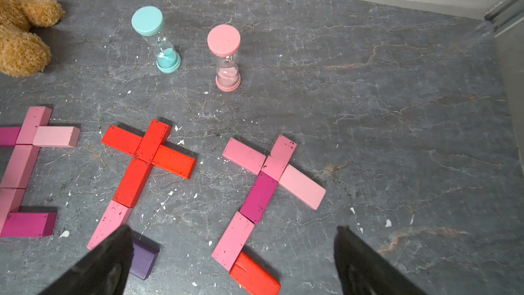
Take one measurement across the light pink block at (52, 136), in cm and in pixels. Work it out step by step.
Physical span: about 6.5 cm
Edges: (35, 136), (78, 137)
Apparent span = sqrt((78 - 35)^2 + (137 - 136)^2) = 43 px
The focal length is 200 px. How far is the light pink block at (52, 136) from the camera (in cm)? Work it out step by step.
Distance = focal length * physical span / apparent span = 200 * 6.5 / 43 = 30.2 cm
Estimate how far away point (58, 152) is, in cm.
32.8
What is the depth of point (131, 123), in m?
0.339
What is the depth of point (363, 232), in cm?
27.3
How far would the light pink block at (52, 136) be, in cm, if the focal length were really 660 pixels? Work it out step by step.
Distance = focal length * physical span / apparent span = 660 * 6.5 / 43 = 99.8 cm
